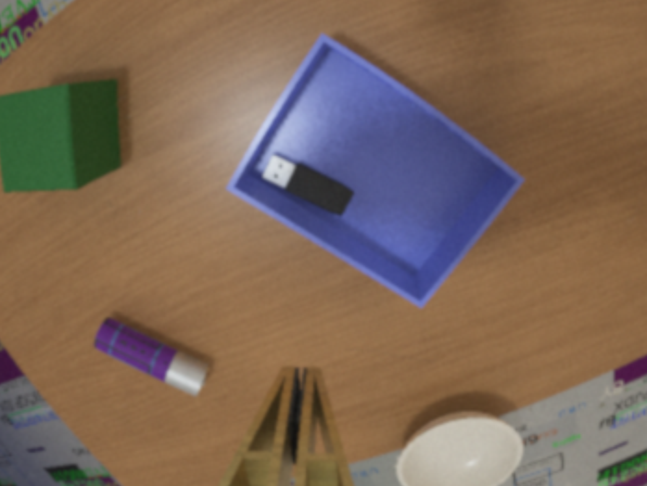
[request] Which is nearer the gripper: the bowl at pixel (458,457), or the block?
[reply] the block
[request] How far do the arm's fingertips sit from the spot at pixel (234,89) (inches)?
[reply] 6.0 in
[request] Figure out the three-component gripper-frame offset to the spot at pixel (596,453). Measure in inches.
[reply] 8.4 in to the right, then 7.5 in down, then 5.1 in forward
